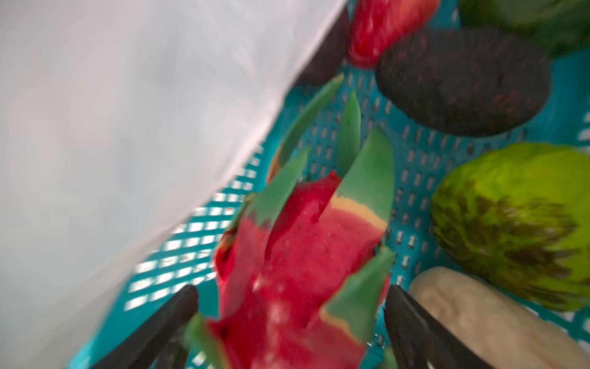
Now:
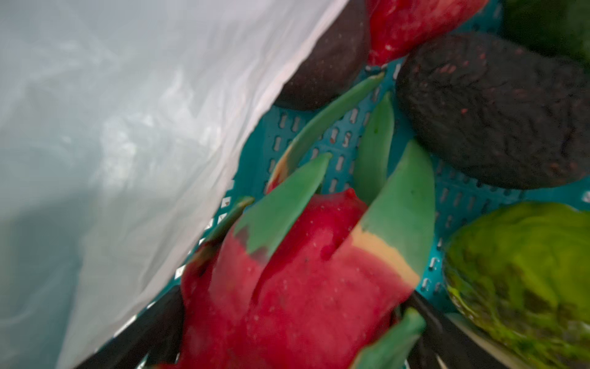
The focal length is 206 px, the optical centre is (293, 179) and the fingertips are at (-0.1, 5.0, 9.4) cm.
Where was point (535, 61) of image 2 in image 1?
[463, 33]
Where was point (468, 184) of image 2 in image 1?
[449, 146]
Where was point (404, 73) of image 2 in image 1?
[378, 65]
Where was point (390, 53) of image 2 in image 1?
[378, 56]
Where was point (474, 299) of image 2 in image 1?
[449, 227]
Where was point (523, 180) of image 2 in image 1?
[483, 118]
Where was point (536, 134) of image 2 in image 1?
[474, 79]
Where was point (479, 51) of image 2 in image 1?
[421, 37]
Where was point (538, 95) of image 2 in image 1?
[467, 55]
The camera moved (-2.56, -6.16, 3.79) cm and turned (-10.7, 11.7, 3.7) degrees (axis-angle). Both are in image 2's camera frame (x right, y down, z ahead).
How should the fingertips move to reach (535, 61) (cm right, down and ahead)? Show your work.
In image 1: (463, 33)
Lens distortion: small
Without the rotation = (463, 33) rotated by (10.7, -11.7, -3.7) degrees = (411, -17)
Shift in x = 411 - 535 = -124 px
Pixels from centre = 411 - 293 = 118 px
Depth = (focal length · move right - pixels from centre · move ahead) / shift = (206 · (-2.56) - 118 · 3.79) / (-124) = (-527.36 - 447.22) / (-124) = -974.58 / (-124) = 7.9 cm
Right of the camera ≈ 9.4 cm
Down from the camera ≈ -4.2 cm
From the fingertips = (right, down, depth) - fingertips = (9.4, -4.2, 7.9) - (-0.1, 5.0, 9.4) = (9.5, -9.2, -1.5) cm
If I closed now, would that point be between the fingertips? no
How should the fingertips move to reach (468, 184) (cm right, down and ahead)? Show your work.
In image 1: (449, 146)
Lens distortion: small
Without the rotation = (449, 146) rotated by (10.7, -11.7, -3.7) degrees = (393, 103)
Shift in y = 103 - 184 = -81 px
Pixels from centre = 103 - 179 = -76 px
Depth = (focal length · move down - pixels from centre · move ahead) / shift = (206 · (-6.16) - (-76) · 3.79) / (-81) = (-1268.96 - (-288.04)) / (-81) = -980.92 / (-81) = 12.1 cm
Right of the camera = (x - centre x) · depth / focal length = (468 - 293) · 12.1 / 206 = 10.3 cm
Down from the camera = (y - centre y) · depth / focal length = (184 - 179) · 12.1 / 206 = 0.3 cm
From the fingertips = (right, down, depth) - fingertips = (10.3, 0.3, 12.1) - (-0.1, 5.0, 9.4) = (10.4, -4.7, 2.7) cm
If I closed now, would that point be between the fingertips? no
